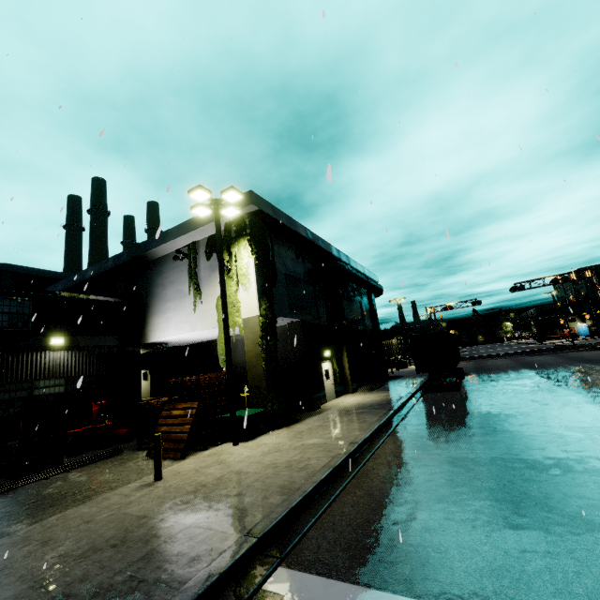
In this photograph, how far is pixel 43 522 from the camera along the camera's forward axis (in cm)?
648

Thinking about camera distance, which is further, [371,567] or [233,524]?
[233,524]

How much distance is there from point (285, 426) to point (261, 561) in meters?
8.66

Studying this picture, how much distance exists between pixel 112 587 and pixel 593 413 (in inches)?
536

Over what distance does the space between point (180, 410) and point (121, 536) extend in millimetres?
6559

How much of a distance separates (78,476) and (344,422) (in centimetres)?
965

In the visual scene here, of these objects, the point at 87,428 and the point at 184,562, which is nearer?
the point at 184,562

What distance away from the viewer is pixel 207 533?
203 inches

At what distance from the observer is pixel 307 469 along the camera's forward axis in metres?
7.59

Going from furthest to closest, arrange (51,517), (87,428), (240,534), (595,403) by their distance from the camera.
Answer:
(87,428)
(595,403)
(51,517)
(240,534)

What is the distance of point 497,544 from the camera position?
434cm

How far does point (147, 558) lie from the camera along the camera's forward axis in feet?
15.3

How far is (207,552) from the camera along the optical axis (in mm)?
4605

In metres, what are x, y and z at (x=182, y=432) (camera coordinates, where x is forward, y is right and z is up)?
(11.99, -4.70, -5.30)

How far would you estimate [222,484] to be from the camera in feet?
24.1

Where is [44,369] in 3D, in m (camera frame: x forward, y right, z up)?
(14.04, -11.96, -3.27)

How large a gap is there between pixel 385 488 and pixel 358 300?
23.0m

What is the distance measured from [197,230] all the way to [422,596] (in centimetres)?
1538

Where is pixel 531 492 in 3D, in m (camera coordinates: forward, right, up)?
(5.60, 4.31, -3.60)

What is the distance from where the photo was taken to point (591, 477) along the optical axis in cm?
586

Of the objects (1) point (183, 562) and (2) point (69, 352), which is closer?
(1) point (183, 562)

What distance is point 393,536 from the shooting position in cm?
483

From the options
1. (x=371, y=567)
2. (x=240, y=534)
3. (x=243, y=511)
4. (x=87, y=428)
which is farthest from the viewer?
(x=87, y=428)
